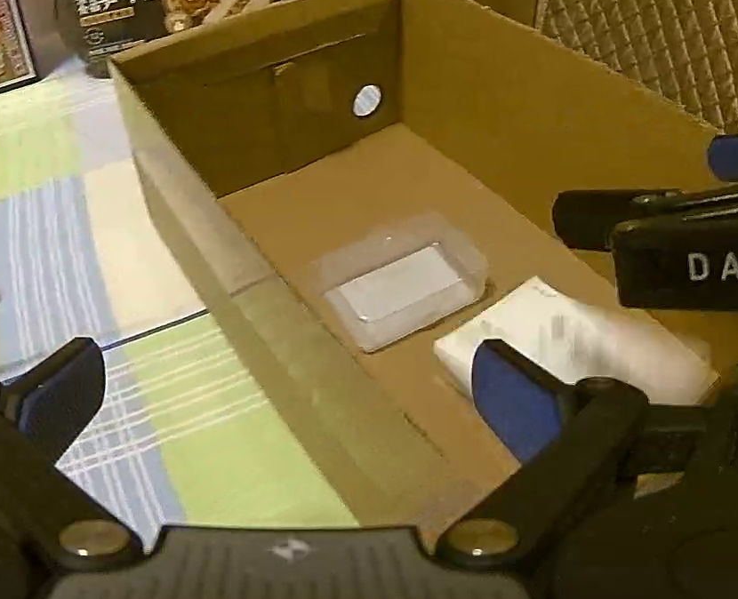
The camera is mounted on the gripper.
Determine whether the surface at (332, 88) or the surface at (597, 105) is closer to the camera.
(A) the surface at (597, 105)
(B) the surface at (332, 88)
(A) the surface at (597, 105)
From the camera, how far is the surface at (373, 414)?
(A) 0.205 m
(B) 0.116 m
(A) 0.205 m
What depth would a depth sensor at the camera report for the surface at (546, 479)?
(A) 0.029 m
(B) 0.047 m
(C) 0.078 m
(C) 0.078 m
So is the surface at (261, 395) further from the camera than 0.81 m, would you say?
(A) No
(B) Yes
(A) No
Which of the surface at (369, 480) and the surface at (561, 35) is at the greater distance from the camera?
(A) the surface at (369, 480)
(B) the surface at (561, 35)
(B) the surface at (561, 35)
